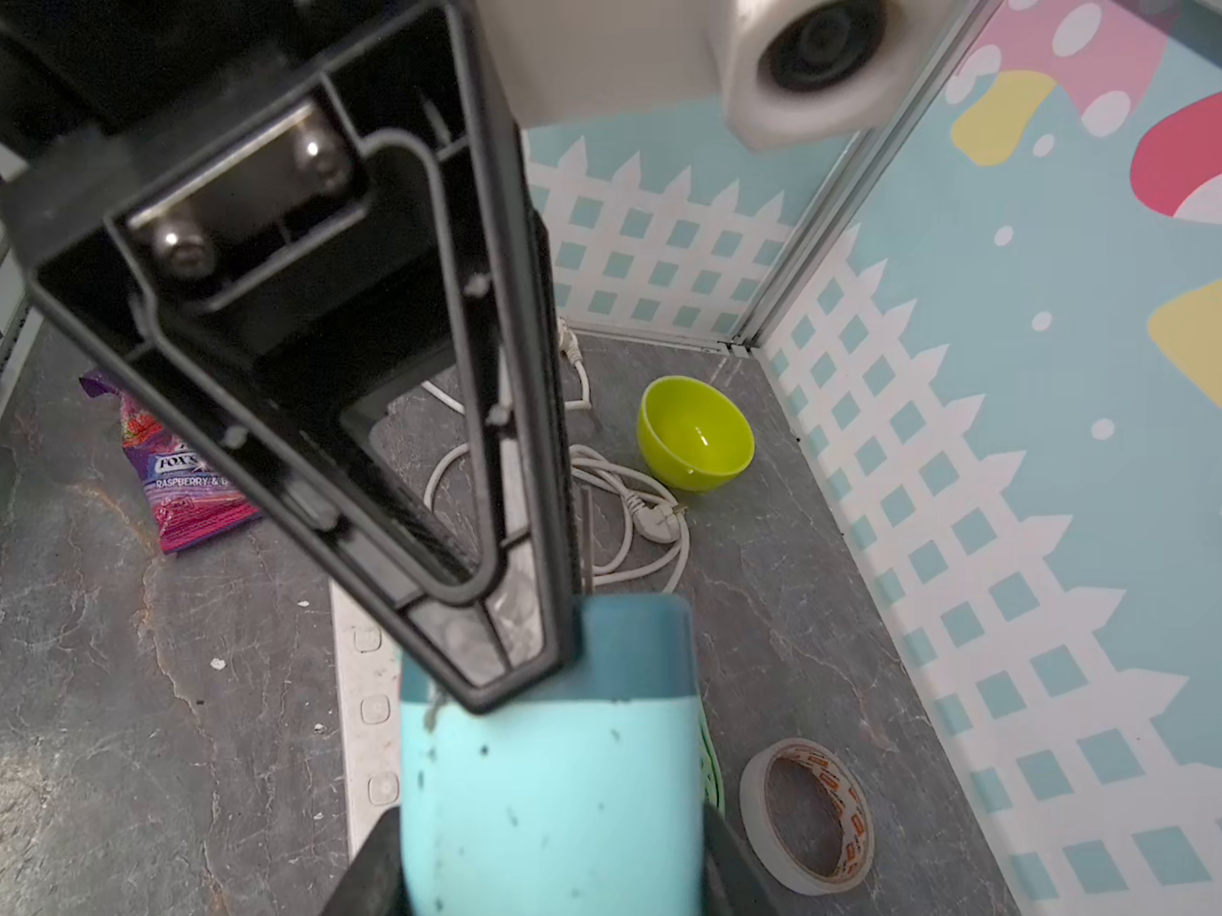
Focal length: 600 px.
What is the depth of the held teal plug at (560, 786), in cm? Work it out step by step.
Physical size ≈ 4.2 cm
Opposite edges: (400, 789), (702, 784)
Apparent size = √((702 - 400)² + (789 - 784)²) = 302 px
Depth = focal length × physical size / apparent size = 600 × 4.2 / 302 = 8.3 cm
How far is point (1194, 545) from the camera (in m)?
0.395
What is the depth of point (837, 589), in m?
0.567
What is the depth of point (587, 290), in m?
0.719
